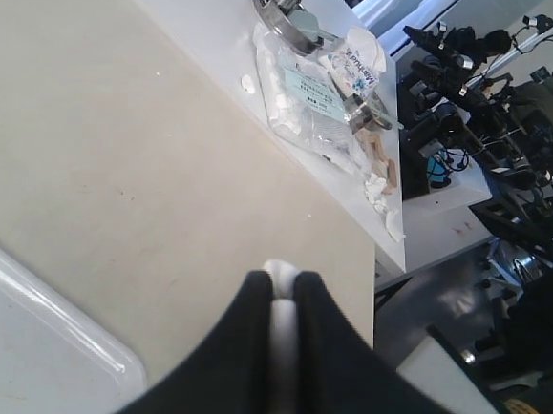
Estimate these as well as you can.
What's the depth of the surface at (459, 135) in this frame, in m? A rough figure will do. 1.34 m
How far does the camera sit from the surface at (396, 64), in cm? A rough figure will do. 198 cm
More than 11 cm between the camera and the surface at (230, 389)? no
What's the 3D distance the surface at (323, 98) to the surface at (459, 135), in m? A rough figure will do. 0.62 m
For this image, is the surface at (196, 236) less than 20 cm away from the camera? no
